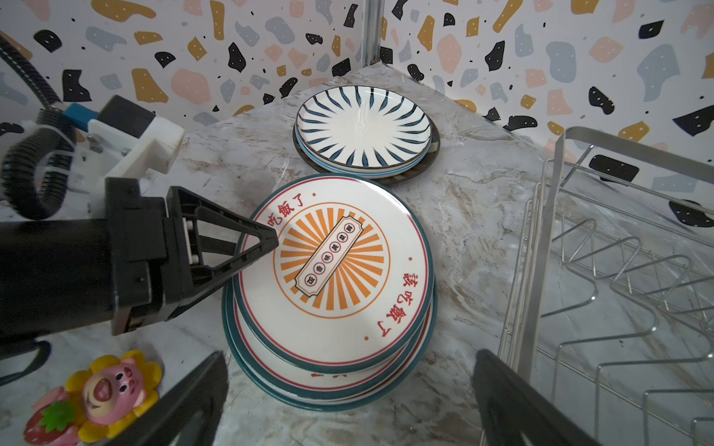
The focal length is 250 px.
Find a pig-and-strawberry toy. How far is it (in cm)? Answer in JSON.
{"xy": [85, 411], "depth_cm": 17.5}
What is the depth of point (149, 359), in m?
0.221
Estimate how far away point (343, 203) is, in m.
0.267
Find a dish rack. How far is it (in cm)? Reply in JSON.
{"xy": [608, 333], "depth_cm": 24.7}
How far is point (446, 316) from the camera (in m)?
0.251
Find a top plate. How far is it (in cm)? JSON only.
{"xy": [363, 127], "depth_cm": 38.8}
